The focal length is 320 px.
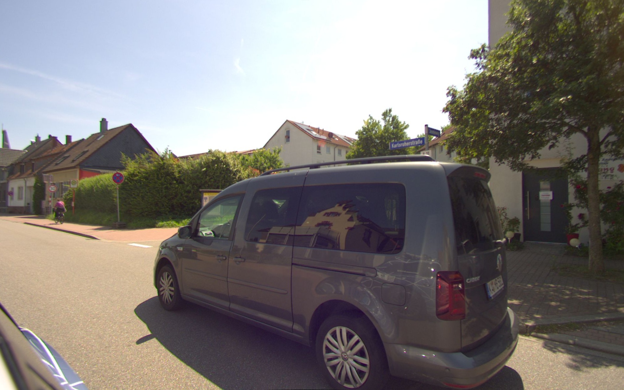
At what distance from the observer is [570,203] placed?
5.81 ft

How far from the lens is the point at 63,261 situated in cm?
813

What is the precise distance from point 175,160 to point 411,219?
740 inches

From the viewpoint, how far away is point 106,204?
818 inches

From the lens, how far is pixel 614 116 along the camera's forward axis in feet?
14.4

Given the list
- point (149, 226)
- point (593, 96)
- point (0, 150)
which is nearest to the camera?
point (593, 96)

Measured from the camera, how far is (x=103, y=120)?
1466 inches

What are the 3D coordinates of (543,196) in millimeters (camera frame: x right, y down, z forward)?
(1311, 11, 1795)

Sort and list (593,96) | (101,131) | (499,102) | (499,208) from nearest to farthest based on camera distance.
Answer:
(499,208) < (593,96) < (499,102) < (101,131)

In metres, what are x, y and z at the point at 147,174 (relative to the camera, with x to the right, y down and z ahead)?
(-8.95, -1.05, 18.13)

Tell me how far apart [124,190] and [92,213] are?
6493 mm

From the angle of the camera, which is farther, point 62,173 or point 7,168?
point 7,168

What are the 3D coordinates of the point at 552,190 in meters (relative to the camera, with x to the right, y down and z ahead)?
(1.35, -0.02, 1.79)

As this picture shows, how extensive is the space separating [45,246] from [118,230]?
534 cm

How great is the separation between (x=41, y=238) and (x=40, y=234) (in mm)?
2570

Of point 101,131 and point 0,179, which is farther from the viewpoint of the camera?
point 0,179

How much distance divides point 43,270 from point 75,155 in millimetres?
34630

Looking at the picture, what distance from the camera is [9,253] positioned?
31.3 feet

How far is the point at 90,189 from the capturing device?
22961 mm

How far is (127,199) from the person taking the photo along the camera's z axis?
58.7 feet

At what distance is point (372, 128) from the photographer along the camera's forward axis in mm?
42892

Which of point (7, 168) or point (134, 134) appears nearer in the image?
point (134, 134)

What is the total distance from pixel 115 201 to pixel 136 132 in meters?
18.9
